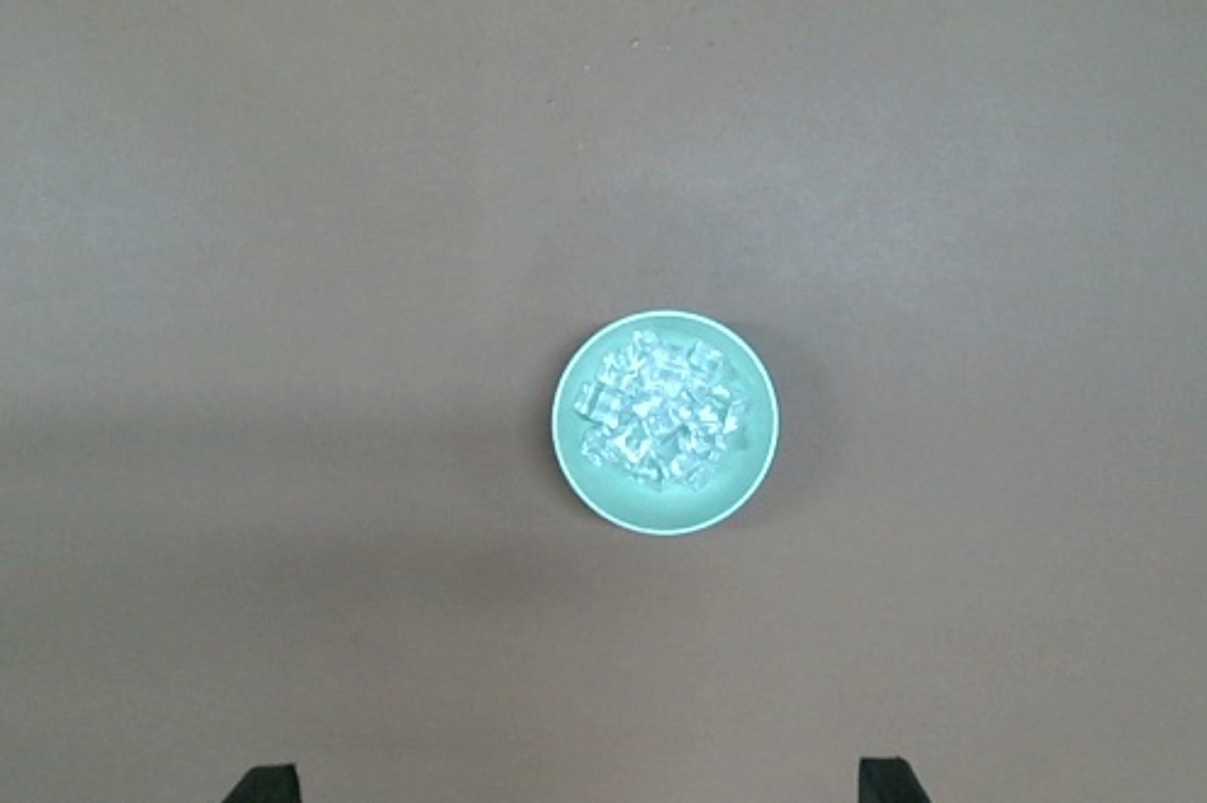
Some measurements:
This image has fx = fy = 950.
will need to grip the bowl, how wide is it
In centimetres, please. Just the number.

13.6

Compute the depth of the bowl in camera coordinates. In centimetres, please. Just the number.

58.9

